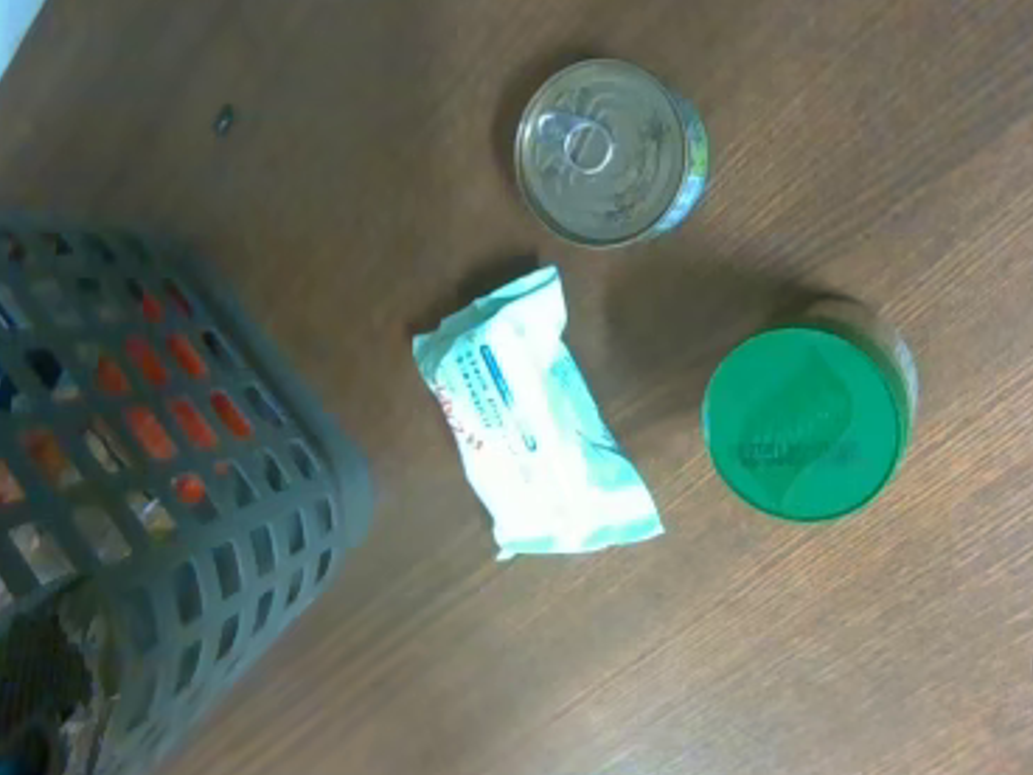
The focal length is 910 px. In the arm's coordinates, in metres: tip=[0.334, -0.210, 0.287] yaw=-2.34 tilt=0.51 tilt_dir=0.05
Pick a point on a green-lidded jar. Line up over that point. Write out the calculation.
Green-lidded jar: at (812, 386)
Where the gripper would land: (839, 339)
Gap right in the image ≈ -0.008 m
Gap up in the image ≈ -0.016 m
Image right, in the arm's axes = (cos(yaw), sin(yaw)) = (cos(-2.34), sin(-2.34)) = (-0.696, -0.718)
Image up, in the arm's axes = (-sin(yaw), cos(yaw)) = (0.718, -0.696)
Move = gap right × image right + gap up × image up = -0.008 × (-0.696, -0.718) + (-0.016) × (0.718, -0.696) = (-0.006, 0.017) m
Goal = tip + move = (0.334, -0.210) + (-0.006, 0.017) = (0.328, -0.193) m
Distance to move = √((-0.006)² + 0.017²) = 0.018 m
Lined up before the move (within 0.02 m)? 0.018 < 0.02, so yes
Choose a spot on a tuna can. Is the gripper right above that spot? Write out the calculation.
Tuna can: at (613, 150)
Where the gripper would land: (839, 339)
Gap right in the image ≈ -0.097 m
Gap up in the image ≈ 0.064 m
Image right, in the arm's axes = (cos(yaw), sin(yaw)) = (cos(-2.34), sin(-2.34)) = (-0.696, -0.718)
Image up, in the arm's axes = (-sin(yaw), cos(yaw)) = (0.718, -0.696)
Move = gap right × image right + gap up × image up = -0.097 × (-0.696, -0.718) + 0.064 × (0.718, -0.696) = (0.113, 0.025) m
Goal = tip + move = (0.334, -0.210) + (0.113, 0.025) = (0.447, -0.185) m
Distance to move = √(0.113² + 0.025²) = 0.116 m
Lined up (within 0.02 m)? 0.116 ≥ 0.02, so no
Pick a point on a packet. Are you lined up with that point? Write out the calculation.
Packet: at (551, 473)
Where the gripper would land: (839, 339)
Gap right in the image ≈ -0.121 m
Gap up in the image ≈ -0.070 m
Image right, in the arm's axes = (cos(yaw), sin(yaw)) = (cos(-2.34), sin(-2.34)) = (-0.696, -0.718)
Image up, in the arm's axes = (-sin(yaw), cos(yaw)) = (0.718, -0.696)
Move = gap right × image right + gap up × image up = -0.121 × (-0.696, -0.718) + (-0.070) × (0.718, -0.696) = (0.034, 0.136) m
Goal = tip + move = (0.334, -0.210) + (0.034, 0.136) = (0.368, -0.074) m
Distance to move = √(0.034² + 0.136²) = 0.140 m
Lined up (within 0.02 m)? 0.140 ≥ 0.02, so no
